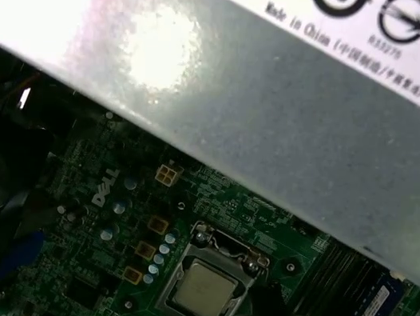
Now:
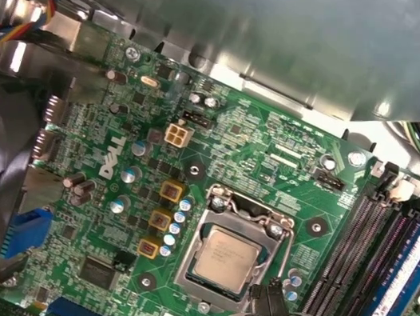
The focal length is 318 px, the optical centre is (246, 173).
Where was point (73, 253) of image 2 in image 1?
[61, 272]
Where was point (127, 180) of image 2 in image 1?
[117, 211]
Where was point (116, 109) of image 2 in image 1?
[112, 146]
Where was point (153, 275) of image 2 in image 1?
[135, 299]
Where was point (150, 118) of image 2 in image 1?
[143, 155]
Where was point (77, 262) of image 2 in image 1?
[65, 281]
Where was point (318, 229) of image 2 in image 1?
[292, 268]
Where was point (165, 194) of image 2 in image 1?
[152, 227]
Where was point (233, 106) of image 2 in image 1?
hidden
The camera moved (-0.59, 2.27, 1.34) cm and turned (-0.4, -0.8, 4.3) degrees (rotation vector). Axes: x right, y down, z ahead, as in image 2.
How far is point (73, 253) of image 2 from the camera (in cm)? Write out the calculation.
Same point in image 1: (61, 272)
Lens distortion: small
Without the rotation = (61, 272) rotated by (0.4, 0.8, -4.3) degrees = (75, 282)
Disparity in y = 282 - 253 = 29 px
Pixels from centre = 282 - 173 = 109 px
Depth = (focal length · move down - pixels from centre · move ahead) / disparity = (318 · 2.27 - 109 · 1.34) / 29 = (721.86 - 146.06) / 29 = 575.8 / 29 = 19.9 cm
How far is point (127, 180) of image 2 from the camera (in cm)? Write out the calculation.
Same point in image 1: (117, 211)
Lens distortion: small
Without the rotation = (117, 211) rotated by (0.4, 0.8, -4.3) degrees = (125, 218)
Disparity in y = 218 - 180 = 38 px
Pixels from centre = 218 - 173 = 45 px
Depth = (focal length · move down - pixels from centre · move ahead) / disparity = (318 · 2.27 - 45 · 1.34) / 38 = (721.86 - 60.3) / 38 = 661.56 / 38 = 17.4 cm
